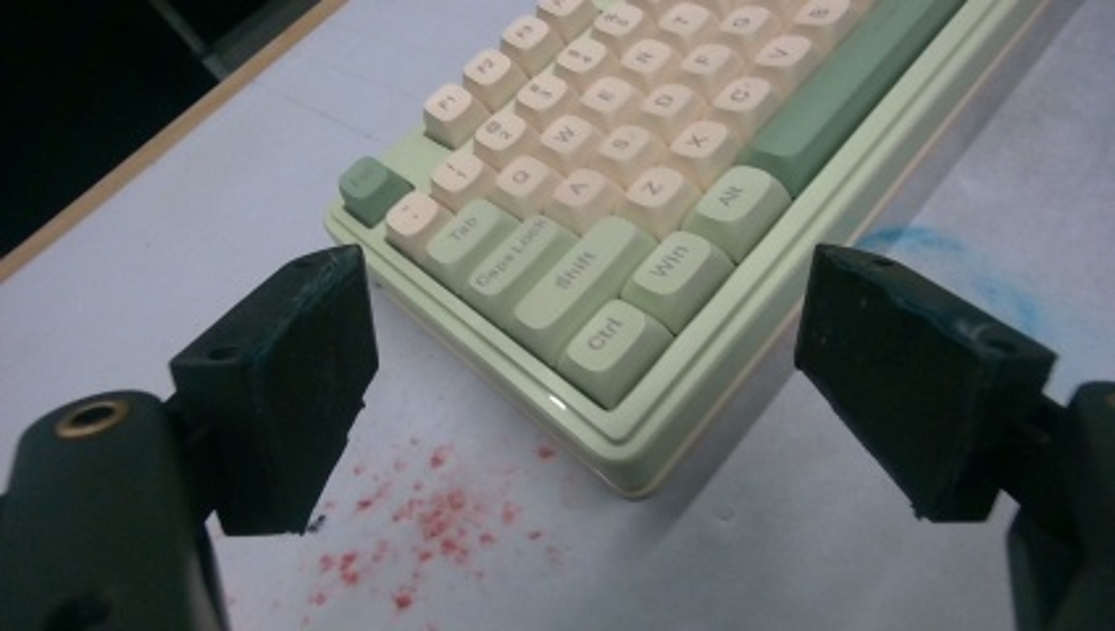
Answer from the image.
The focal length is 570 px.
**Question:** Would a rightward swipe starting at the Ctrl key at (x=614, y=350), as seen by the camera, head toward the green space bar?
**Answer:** yes

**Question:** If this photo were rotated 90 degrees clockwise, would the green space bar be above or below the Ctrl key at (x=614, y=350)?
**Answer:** below

